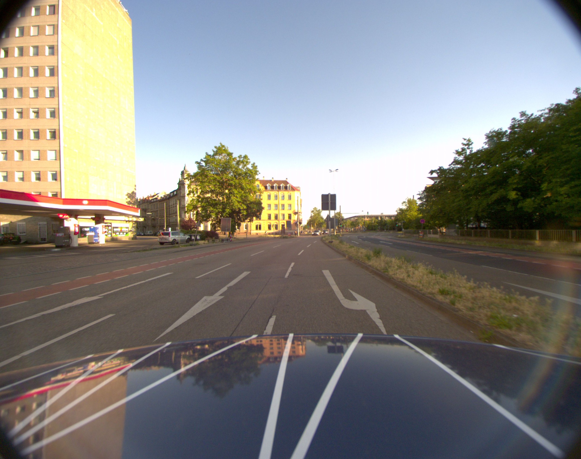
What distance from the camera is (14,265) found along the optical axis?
441 inches

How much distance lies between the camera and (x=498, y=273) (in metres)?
7.35

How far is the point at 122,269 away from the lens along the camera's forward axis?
10125 mm

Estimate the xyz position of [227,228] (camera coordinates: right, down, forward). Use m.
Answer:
(-9.31, -0.45, 29.58)

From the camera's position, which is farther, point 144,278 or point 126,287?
point 144,278

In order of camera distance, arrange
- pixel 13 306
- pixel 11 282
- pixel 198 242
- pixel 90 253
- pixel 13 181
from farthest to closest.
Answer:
pixel 13 181 > pixel 198 242 > pixel 90 253 > pixel 11 282 > pixel 13 306

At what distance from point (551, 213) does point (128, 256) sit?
31674 mm

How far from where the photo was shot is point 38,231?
27133 mm

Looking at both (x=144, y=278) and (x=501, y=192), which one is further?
(x=501, y=192)

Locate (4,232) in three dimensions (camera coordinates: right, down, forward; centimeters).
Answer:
(-3816, 9, 2712)

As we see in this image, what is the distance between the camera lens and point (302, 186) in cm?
7529

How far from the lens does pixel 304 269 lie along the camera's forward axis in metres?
8.64

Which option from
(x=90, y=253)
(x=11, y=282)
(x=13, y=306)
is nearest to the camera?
(x=13, y=306)

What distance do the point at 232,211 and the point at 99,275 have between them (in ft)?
92.8

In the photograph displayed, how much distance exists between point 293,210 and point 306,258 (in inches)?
2379

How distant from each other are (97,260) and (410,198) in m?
57.1

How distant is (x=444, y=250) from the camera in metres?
15.0

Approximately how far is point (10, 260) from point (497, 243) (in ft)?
118

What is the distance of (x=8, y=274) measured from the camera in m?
9.04

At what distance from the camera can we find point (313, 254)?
13543mm

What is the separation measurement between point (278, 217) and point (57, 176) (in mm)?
50652

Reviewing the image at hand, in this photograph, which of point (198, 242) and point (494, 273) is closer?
point (494, 273)

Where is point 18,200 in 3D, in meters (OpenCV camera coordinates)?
(-19.91, -2.25, 14.86)
